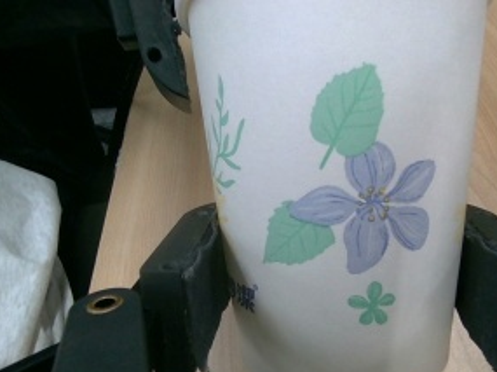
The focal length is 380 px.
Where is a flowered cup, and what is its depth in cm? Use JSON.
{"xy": [339, 79], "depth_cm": 6.1}
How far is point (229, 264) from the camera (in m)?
0.086
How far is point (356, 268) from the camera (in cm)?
7.3
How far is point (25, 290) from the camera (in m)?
0.225
